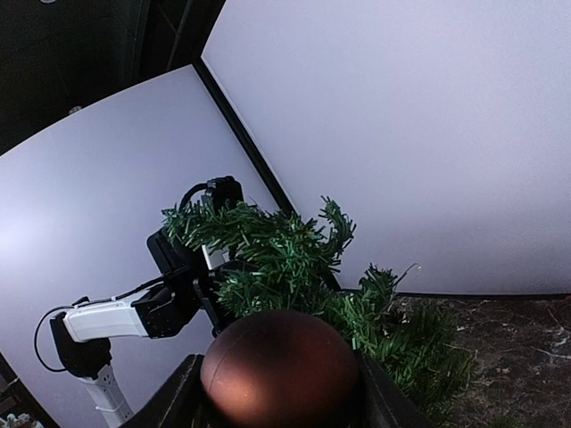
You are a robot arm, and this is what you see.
The spot at (66, 38) sits 2.07 m from the camera.
The depth of the spot at (105, 240) exceeds that of the spot at (75, 374) by 0.34 m.
The depth of the dark red ball near (281, 366) is 0.07 m.
Comparing how far the spot at (368, 45) and the spot at (102, 39) are from the camera, the farther is the spot at (102, 39).
